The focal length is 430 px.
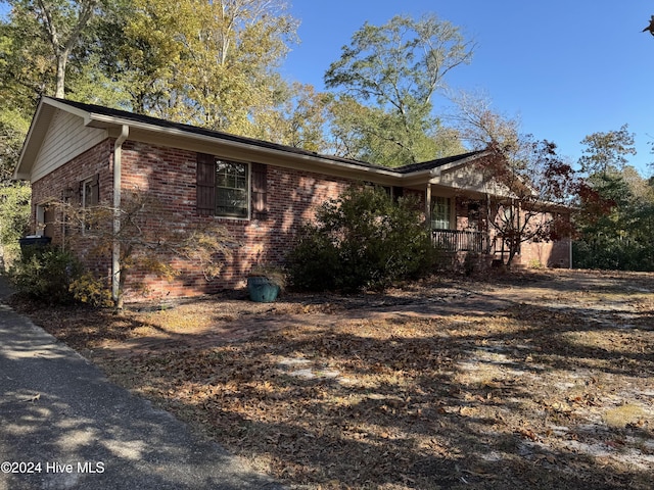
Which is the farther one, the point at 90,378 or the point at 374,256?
the point at 374,256

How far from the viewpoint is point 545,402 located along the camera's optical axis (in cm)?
340

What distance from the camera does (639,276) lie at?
13.8m

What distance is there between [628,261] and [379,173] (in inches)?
529

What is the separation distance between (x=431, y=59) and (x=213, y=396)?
3162 centimetres

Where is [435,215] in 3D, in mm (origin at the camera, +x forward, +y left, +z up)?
(15109, -3837, 1027)

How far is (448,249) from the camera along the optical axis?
1305cm

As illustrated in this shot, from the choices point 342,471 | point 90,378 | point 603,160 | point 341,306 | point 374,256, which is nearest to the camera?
point 342,471

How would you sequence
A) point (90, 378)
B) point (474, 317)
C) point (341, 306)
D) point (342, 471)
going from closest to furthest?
point (342, 471) → point (90, 378) → point (474, 317) → point (341, 306)

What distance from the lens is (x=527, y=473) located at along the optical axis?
7.91 ft

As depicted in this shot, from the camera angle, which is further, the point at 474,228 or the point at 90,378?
the point at 474,228

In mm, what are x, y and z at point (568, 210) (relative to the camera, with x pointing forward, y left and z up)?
(13320, -7511, 1064)

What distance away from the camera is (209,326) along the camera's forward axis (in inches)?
252

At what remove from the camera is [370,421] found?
3.12 m

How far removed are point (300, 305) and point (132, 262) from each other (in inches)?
118

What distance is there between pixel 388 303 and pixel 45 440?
6138mm

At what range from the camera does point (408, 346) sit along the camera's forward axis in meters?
5.04

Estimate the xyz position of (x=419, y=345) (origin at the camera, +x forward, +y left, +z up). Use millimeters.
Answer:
(5074, -1095, -1192)

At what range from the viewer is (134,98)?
22594 millimetres

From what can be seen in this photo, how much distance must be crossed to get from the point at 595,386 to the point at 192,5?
23829 mm

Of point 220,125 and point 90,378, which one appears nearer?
point 90,378

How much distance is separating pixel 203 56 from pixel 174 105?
298 centimetres

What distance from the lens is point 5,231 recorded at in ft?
57.5
